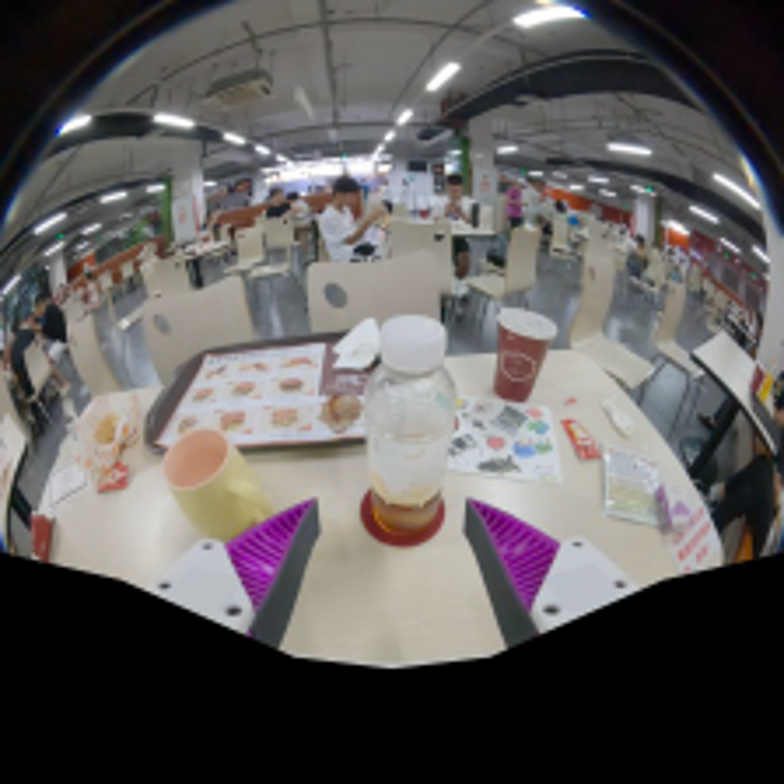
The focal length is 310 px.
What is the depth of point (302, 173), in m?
5.69
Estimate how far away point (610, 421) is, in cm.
39.9
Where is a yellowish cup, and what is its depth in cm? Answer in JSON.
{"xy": [194, 460], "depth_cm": 27.6}
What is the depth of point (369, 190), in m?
6.14
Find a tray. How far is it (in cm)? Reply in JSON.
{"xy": [334, 383], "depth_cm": 48.0}
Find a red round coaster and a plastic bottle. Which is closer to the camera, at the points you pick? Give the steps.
Red round coaster: pixel (369, 519), depth: about 29.7 cm
Plastic bottle: pixel (411, 400), depth: about 18.6 cm
Comparison: 18.6 < 29.7
Closer: plastic bottle
